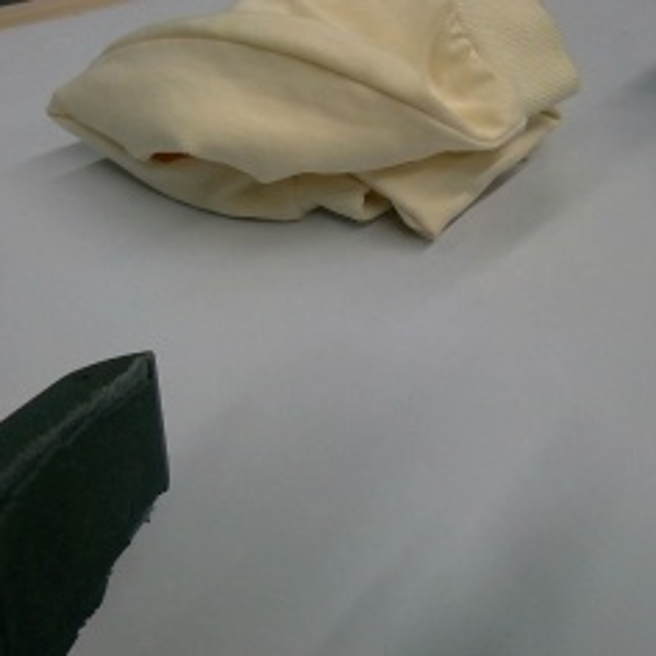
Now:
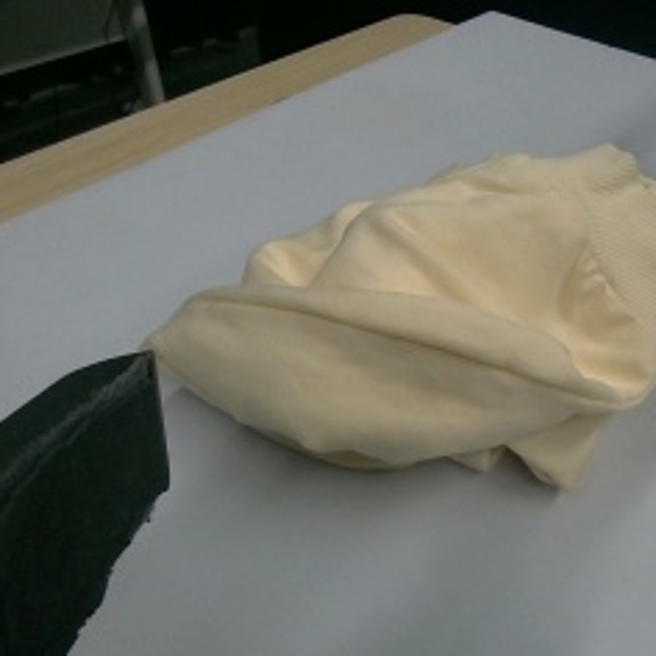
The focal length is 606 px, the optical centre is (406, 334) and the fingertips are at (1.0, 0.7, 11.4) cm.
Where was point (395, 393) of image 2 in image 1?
[263, 103]
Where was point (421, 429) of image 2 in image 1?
[287, 138]
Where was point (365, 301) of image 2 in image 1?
[237, 18]
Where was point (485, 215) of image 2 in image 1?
out of view
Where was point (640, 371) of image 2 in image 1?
[498, 119]
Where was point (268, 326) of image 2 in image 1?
[155, 53]
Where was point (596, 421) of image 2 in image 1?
[464, 174]
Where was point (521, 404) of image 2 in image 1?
[379, 121]
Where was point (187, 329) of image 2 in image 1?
[89, 75]
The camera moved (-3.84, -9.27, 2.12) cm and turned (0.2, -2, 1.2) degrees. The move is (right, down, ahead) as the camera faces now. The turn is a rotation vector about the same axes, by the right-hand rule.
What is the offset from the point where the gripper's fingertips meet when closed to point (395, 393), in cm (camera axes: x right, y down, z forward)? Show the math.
Same point in image 1: (263, 103)
Lens distortion: small
Corrected for the turn = (263, 103) rotated by (-0.2, 2, -1.2) degrees = (281, 110)
Disparity in y = 110 − 393 = -283 px
Pixels from centre = 110 − 334 = -224 px
Depth = (focal length × move down − pixels from centre × move ahead) ÷ disparity = (606 × (-9.27) − (-224) × 2.12) ÷ (-283) = (-5617.62 − (-474.88)) ÷ (-283) = -5142.74 ÷ (-283) = 18.2 cm
Right of the camera = (x − centre x) × depth ÷ focal length = (395 − 406) × 18.2 ÷ 606 = -0.3 cm
Down from the camera = (y − centre y) × depth ÷ focal length = (393 − 334) × 18.2 ÷ 606 = 1.8 cm
Offset = (right, down, depth) − fingertips = (-0.3, 1.8, 18.2) − (1.0, 0.7, 11.4) = (-1.3, 1.1, 6.8) cm
Between the fingers? no
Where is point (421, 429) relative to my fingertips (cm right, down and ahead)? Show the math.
Same point in image 1: (287, 138)
Lens distortion: small
Corrected for the turn = (287, 138) rotated by (-0.2, 2, -1.2) degrees = (305, 144)
Disparity in y = 144 − 429 = -285 px
Pixels from centre = 144 − 334 = -190 px
Depth = (focal length × move down − pixels from centre × move ahead) ÷ disparity = (606 × (-9.27) − (-190) × 2.12) ÷ (-285) = (-5617.62 − (-402.8)) ÷ (-285) = -5214.82 ÷ (-285) = 18.3 cm
Right of the camera = (x − centre x) × depth ÷ focal length = (421 − 406) × 18.3 ÷ 606 = 0.5 cm
Down from the camera = (y − centre y) × depth ÷ focal length = (429 − 334) × 18.3 ÷ 606 = 2.9 cm
Offset = (right, down, depth) − fingertips = (0.5, 2.9, 18.3) − (1.0, 0.7, 11.4) = (-0.5, 2.2, 6.9) cm
Between the fingers? no
